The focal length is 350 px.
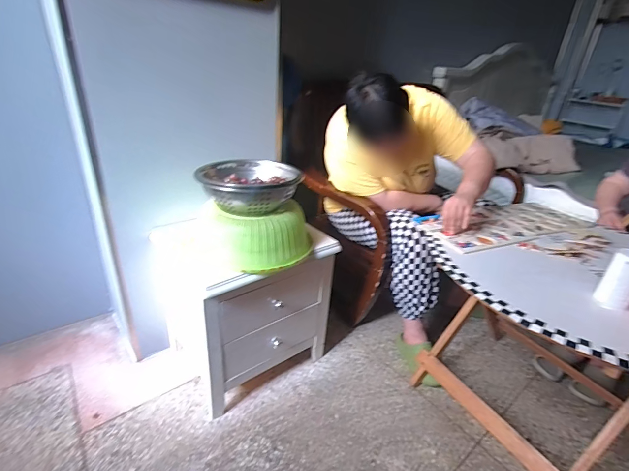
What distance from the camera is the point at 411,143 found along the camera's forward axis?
3.633 feet

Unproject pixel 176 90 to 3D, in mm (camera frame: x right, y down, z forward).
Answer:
(-452, -476, 1142)

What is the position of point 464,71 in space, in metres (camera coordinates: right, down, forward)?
(0.977, -1.073, 2.273)

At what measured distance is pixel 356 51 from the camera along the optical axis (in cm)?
154.2

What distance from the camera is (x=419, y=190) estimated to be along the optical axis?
1302mm

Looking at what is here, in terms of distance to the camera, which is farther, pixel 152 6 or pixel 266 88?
pixel 266 88

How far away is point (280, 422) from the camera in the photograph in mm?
1059

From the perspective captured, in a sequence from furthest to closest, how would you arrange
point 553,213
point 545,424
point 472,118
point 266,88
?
point 472,118, point 266,88, point 553,213, point 545,424

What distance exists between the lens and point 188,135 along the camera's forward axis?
4.057 feet

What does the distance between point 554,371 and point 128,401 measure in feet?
4.872

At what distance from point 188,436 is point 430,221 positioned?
94.8 centimetres

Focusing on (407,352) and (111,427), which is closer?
(111,427)

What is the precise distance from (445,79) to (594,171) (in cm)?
97.1

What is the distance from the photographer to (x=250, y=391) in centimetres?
114.3

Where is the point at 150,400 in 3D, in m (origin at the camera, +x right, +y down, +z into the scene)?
(-0.512, 0.517, 1.091)

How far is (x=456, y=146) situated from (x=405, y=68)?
0.939 m

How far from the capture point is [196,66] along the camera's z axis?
1170 mm

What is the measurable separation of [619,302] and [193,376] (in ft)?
3.867

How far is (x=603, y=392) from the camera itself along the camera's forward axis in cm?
118.7

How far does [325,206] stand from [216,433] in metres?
0.933

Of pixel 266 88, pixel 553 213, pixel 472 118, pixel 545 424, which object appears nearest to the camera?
pixel 545 424

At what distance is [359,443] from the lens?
101.5cm

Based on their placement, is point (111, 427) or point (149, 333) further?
point (149, 333)
